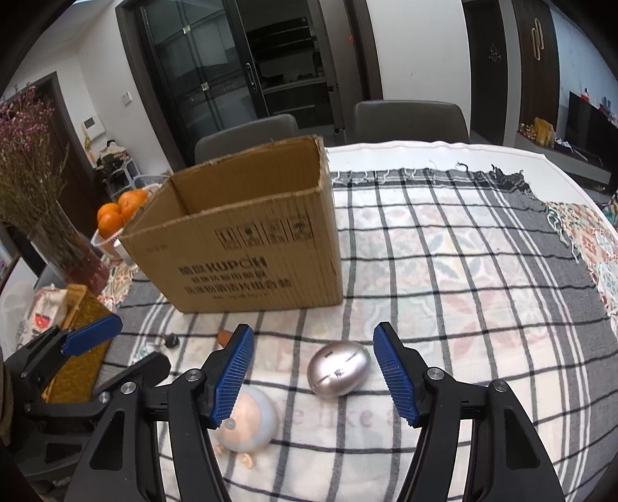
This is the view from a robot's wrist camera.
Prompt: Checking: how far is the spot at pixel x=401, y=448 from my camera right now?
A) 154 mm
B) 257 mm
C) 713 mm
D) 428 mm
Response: A) 154 mm

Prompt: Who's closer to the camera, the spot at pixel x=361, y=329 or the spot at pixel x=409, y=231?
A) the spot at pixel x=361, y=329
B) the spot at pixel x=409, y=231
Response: A) the spot at pixel x=361, y=329

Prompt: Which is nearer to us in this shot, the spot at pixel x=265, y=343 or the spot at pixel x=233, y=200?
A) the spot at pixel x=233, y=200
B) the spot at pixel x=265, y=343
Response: B) the spot at pixel x=265, y=343

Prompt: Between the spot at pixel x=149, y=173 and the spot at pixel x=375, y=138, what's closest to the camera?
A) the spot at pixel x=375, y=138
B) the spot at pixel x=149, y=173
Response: A) the spot at pixel x=375, y=138

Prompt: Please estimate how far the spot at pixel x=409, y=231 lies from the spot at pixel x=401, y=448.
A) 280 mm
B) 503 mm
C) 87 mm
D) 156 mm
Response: A) 280 mm

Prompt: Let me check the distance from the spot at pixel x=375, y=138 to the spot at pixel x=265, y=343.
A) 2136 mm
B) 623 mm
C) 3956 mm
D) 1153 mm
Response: B) 623 mm

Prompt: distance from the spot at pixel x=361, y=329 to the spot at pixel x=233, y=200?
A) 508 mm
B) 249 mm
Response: B) 249 mm

